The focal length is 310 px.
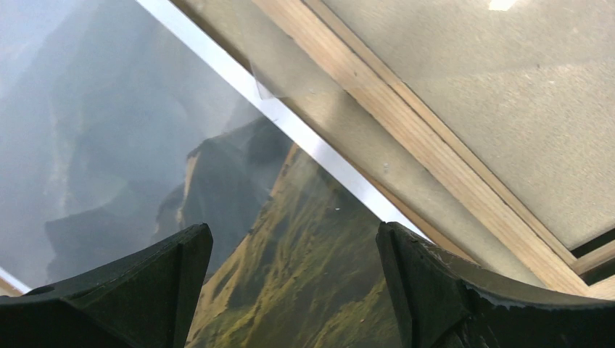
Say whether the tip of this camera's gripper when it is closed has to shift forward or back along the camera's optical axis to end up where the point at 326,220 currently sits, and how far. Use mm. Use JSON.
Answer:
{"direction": "forward", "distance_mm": 44}

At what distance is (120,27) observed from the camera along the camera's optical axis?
16.4 centimetres

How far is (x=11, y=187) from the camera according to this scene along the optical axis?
0.743 ft

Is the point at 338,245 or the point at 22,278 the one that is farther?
the point at 22,278

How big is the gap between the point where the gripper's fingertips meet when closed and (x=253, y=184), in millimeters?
54

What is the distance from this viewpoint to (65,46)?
0.568 feet

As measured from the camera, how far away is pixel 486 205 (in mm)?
173

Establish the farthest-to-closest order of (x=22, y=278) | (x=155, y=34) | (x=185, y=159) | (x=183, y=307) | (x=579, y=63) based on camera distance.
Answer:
(x=22, y=278), (x=185, y=159), (x=155, y=34), (x=579, y=63), (x=183, y=307)

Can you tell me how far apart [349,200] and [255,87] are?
8.2 cm

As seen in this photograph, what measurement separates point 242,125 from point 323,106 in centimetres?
4.7

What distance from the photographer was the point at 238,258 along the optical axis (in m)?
0.217

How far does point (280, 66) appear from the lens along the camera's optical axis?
0.524 ft

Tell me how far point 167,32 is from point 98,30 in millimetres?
41

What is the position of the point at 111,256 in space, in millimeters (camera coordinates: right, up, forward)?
(-156, -62, 240)

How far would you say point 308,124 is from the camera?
170 mm

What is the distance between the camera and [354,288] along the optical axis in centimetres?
21.1

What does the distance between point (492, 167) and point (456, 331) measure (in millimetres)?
114

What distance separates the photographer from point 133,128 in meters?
0.188

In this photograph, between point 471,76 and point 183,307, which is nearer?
point 183,307

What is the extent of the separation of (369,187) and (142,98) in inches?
5.52

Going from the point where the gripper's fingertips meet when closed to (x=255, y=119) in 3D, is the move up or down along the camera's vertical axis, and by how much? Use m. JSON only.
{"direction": "up", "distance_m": 0.057}

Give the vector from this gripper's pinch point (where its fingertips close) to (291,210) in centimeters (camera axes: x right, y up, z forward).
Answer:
(-0.5, 0.4, 4.5)

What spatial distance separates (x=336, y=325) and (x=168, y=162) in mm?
164

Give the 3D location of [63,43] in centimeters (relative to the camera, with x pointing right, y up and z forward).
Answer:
(-13.9, 7.5, 17.3)

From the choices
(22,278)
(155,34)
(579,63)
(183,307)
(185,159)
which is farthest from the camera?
(22,278)

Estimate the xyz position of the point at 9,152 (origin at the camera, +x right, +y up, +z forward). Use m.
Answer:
(-0.209, 0.017, 0.213)

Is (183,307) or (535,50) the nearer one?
(183,307)
